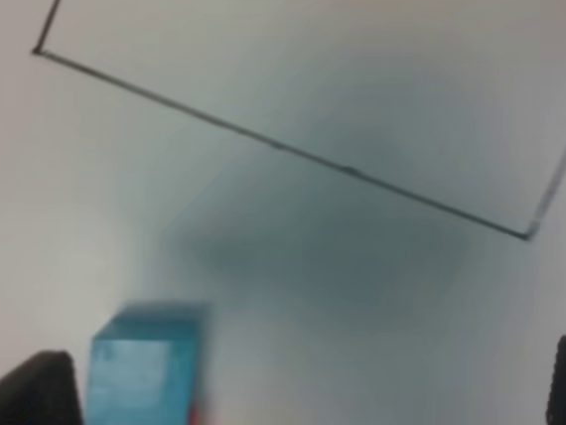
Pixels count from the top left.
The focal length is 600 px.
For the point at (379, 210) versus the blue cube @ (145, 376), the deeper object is the point at (379, 210).
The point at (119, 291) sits two hundred sixty-eight millimetres from the camera.
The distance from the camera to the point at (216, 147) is two hundred sixty-nine millimetres.
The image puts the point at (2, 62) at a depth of two hundred sixty-three millimetres.
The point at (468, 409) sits two hundred eighty millimetres from the camera.
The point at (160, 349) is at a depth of two hundred thirty-four millimetres.
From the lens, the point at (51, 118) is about two hundred sixty-five millimetres away.
